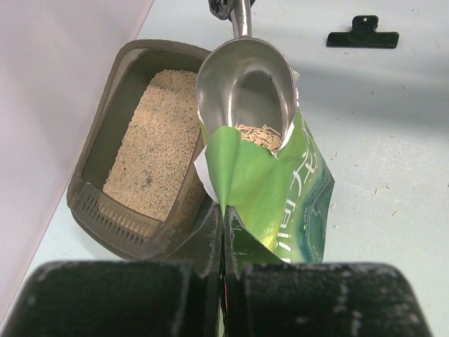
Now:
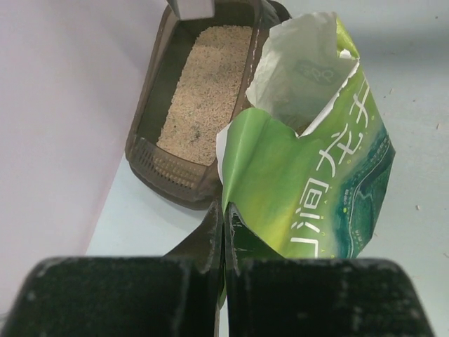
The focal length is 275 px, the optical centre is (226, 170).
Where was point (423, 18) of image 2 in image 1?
[362, 93]
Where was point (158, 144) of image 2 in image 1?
[105, 187]
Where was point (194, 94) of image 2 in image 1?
[147, 136]
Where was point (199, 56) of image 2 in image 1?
[153, 98]
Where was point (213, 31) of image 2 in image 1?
[169, 74]
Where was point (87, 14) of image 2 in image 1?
[28, 45]
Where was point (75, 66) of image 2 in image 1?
[10, 100]
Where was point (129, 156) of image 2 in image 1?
[71, 203]
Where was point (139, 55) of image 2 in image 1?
[87, 88]
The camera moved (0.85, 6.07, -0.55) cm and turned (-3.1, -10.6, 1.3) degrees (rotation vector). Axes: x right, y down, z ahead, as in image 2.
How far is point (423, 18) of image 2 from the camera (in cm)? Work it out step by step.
Match in image 1: (362, 93)
Lens distortion: small
Corrected for the turn = (362, 93) rotated by (3.1, 10.6, -1.3) degrees = (434, 62)
Shift in y = 62 - 18 = 44 px
Pixels from centre = 62 - 170 = -108 px
Depth = (focal length · move down - pixels from centre · move ahead) / shift = (275 · 6.07 - (-108) · (-0.55)) / 44 = (1669.25 - 59.4) / 44 = 1609.85 / 44 = 36.6 cm
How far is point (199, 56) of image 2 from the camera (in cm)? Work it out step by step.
Match in image 1: (153, 98)
Lens distortion: small
Corrected for the turn = (153, 98) rotated by (3.1, 10.6, -1.3) degrees = (203, 85)
Shift in y = 85 - 56 = 29 px
Pixels from centre = 85 - 170 = -85 px
Depth = (focal length · move down - pixels from centre · move ahead) / shift = (275 · 6.07 - (-85) · (-0.55)) / 29 = (1669.25 - 46.75) / 29 = 1622.5 / 29 = 55.9 cm
